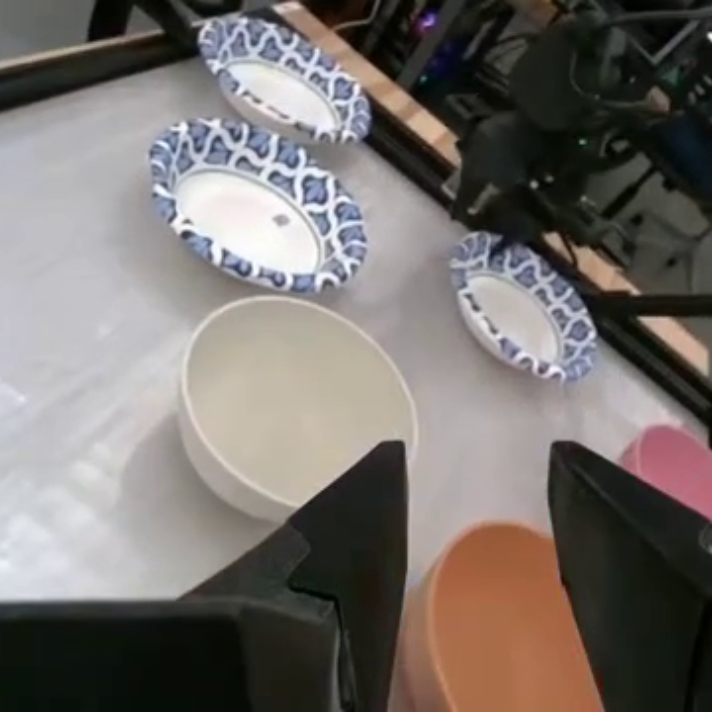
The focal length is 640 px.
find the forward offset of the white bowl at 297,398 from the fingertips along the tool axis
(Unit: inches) 13.9
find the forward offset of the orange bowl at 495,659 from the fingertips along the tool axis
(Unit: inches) 9.4
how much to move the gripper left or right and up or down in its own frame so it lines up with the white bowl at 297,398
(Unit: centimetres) left 10.3; down 13.8
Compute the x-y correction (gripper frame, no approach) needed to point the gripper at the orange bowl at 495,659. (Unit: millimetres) right 41; down 279
